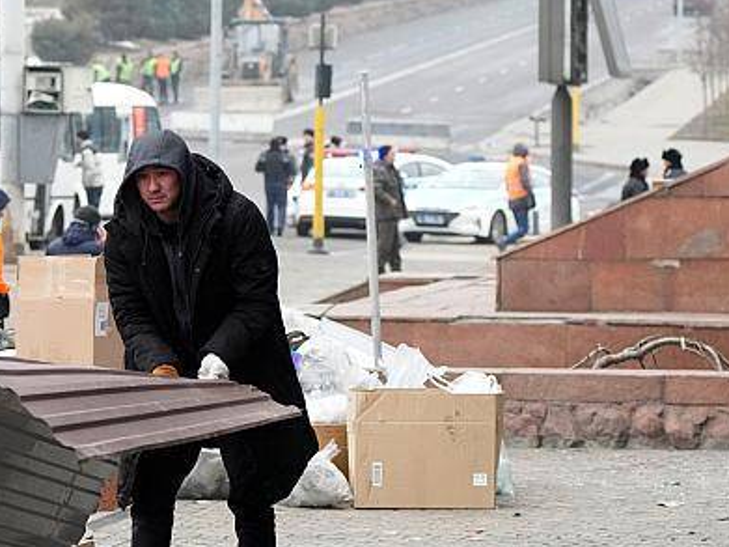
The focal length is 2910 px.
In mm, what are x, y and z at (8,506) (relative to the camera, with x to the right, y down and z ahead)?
(-1065, 698, 8674)

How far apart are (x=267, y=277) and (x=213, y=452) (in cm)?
583

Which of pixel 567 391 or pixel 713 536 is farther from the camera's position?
pixel 567 391

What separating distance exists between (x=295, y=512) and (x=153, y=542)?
17.4ft

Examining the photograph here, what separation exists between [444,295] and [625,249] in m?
3.31

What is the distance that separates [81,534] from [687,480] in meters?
7.93

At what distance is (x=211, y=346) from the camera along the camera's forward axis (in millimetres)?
9238

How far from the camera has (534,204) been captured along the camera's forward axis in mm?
48856

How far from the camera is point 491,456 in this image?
14.8 metres

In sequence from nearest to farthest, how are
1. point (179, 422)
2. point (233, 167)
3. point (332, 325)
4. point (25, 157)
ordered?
point (179, 422) < point (332, 325) < point (25, 157) < point (233, 167)

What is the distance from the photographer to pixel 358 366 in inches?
651

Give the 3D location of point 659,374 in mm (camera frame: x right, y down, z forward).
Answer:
(1821, 625, 18244)

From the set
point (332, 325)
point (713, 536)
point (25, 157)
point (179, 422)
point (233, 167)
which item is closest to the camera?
point (179, 422)

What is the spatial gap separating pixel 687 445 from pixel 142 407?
994 centimetres

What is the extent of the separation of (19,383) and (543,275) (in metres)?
12.2

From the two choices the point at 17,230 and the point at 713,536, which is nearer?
the point at 713,536

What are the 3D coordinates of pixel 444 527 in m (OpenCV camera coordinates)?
(0.38, 1.22, 14.03)

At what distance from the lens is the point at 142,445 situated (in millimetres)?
7794

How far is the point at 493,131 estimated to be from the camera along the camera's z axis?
8002 cm

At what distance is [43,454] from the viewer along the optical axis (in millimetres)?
8784

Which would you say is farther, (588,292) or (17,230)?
(17,230)

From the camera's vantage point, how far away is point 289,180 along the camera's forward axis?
5093cm

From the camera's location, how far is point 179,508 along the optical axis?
1491 centimetres
